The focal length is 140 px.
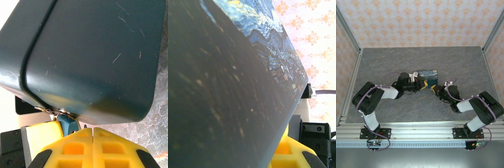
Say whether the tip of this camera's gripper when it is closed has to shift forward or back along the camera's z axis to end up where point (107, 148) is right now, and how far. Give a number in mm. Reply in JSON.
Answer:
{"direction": "back", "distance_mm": 22}

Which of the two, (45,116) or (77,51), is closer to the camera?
(77,51)

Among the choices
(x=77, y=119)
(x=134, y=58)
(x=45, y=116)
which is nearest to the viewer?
(x=134, y=58)

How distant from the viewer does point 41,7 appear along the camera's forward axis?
68mm

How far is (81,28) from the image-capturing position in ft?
0.211

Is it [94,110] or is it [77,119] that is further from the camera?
[77,119]

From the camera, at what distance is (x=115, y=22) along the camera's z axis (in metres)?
0.064

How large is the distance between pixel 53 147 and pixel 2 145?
12.8 centimetres

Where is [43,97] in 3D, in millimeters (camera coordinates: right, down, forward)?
(-21, 7, 74)

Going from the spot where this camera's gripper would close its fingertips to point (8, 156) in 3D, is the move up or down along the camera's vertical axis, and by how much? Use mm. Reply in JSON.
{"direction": "down", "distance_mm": 48}

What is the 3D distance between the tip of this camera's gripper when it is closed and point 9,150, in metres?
0.122

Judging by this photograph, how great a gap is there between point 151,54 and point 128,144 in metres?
0.045

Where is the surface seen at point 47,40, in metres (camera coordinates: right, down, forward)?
(-0.016, -0.020, 0.062)

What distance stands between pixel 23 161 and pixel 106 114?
0.144 metres

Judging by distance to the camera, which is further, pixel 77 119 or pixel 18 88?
pixel 77 119

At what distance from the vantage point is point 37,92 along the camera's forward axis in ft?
0.219

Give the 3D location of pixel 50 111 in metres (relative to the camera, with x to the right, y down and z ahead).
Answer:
(-0.030, 0.024, 0.123)

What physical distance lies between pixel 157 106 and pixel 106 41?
0.115m

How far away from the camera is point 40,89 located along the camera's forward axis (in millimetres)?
63

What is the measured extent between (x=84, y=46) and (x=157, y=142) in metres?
0.145

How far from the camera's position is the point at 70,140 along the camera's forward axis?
0.073 meters

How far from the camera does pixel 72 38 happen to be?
2.47 inches

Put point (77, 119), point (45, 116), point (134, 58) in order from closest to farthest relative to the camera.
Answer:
point (134, 58), point (77, 119), point (45, 116)

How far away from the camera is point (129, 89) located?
56 millimetres

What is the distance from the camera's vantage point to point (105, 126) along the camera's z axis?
31.5 centimetres

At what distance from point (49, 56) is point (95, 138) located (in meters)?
0.049

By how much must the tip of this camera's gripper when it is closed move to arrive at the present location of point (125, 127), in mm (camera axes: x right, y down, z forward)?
(61, 36, 124)
